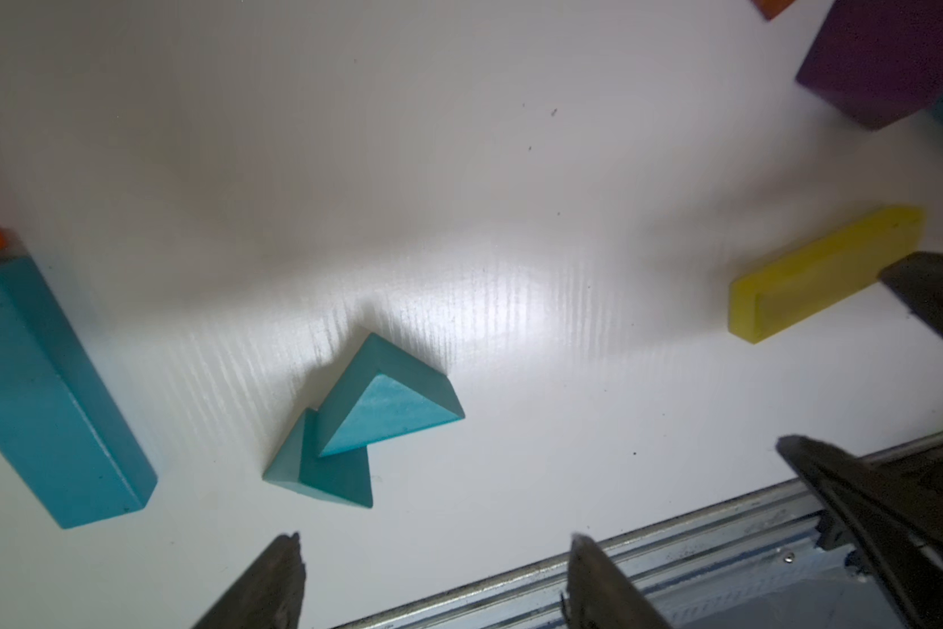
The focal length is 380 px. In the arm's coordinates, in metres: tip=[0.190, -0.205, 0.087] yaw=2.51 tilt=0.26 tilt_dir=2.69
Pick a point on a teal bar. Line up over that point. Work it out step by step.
Teal bar: pixel (20, 384)
Going straight down, the gripper lands at: (401, 431)
Offset right in the image ≈ -0.114 m
Offset up in the image ≈ 0.026 m
Image right, in the arm's axes = (cos(yaw), sin(yaw)) = (cos(2.51), sin(2.51)) = (-0.807, 0.590)
Image up, in the arm's axes = (-sin(yaw), cos(yaw)) = (-0.590, -0.807)
Move = offset right × image right + offset up × image up = -0.114 × (-0.807, 0.590) + 0.026 × (-0.590, -0.807) = (0.077, -0.088) m
New position = tip + move = (0.190, -0.205) + (0.077, -0.088) = (0.267, -0.293) m
Length of the move = √(0.077² + (-0.088)²) = 0.117 m
Lined up before the move (within 0.02 m)? 0.117 ≥ 0.02, so no
